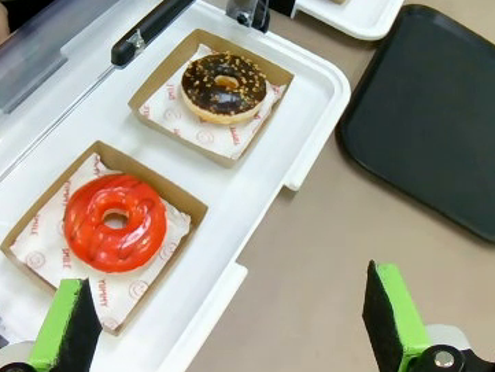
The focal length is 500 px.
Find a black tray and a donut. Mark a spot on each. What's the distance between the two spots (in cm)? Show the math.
Black tray: pixel (443, 115), depth ≈ 58.5 cm
Donut: pixel (107, 249), depth ≈ 40.5 cm
Gap across the image ≈ 41.3 cm
Depth gap = 58.5 - 40.5 = 18.0 cm
Distance = √(gap across the image² + depth gap²) = √(41.3² + 18.0²) = 45.1 cm
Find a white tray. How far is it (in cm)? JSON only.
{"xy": [139, 365], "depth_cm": 38.1}
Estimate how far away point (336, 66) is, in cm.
57.6
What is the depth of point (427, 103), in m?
0.59
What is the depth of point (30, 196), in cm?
46.4
